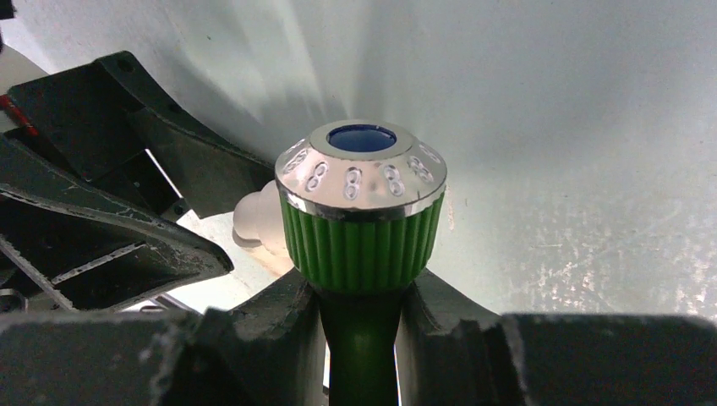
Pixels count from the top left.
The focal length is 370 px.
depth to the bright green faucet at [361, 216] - 7.3 centimetres
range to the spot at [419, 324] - 7.0 centimetres
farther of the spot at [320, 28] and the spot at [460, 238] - The spot at [460, 238]
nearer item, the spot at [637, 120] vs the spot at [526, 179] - The spot at [637, 120]
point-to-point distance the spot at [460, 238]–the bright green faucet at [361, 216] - 9.3 centimetres
